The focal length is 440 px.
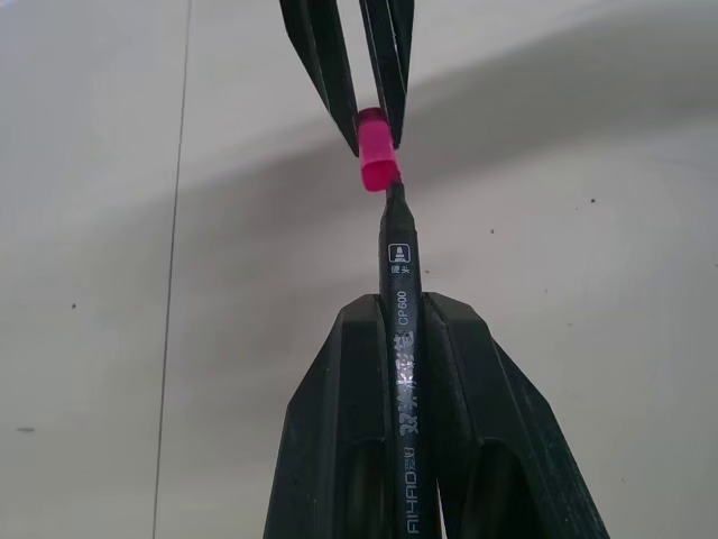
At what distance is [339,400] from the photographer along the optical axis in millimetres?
64

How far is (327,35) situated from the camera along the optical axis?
0.12 m

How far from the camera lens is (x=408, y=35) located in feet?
0.38

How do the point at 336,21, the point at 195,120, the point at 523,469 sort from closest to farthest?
1. the point at 523,469
2. the point at 336,21
3. the point at 195,120

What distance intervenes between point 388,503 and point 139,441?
0.20m

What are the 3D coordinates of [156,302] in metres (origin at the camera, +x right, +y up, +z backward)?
(-0.118, -0.018, -0.256)

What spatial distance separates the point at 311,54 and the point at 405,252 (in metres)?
0.06

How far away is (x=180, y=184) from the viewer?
0.29 m

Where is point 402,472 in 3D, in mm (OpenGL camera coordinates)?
(7, -32, -70)

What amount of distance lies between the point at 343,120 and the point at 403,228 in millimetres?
51

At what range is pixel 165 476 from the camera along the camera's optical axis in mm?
207

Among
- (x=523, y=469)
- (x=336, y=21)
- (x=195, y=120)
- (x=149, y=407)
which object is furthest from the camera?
(x=195, y=120)

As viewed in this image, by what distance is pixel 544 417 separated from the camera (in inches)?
2.45

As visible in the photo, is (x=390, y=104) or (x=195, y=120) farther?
(x=195, y=120)

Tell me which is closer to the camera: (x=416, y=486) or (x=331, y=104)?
(x=416, y=486)

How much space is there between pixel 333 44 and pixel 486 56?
0.597ft

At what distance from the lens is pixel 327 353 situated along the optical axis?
0.08 metres

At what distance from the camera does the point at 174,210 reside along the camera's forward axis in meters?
0.28

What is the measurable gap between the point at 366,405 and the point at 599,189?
0.648 ft

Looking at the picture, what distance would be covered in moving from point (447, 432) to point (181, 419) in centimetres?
18.8

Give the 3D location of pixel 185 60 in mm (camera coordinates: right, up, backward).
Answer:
(-141, 172, -355)

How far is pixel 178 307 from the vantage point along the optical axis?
0.25m
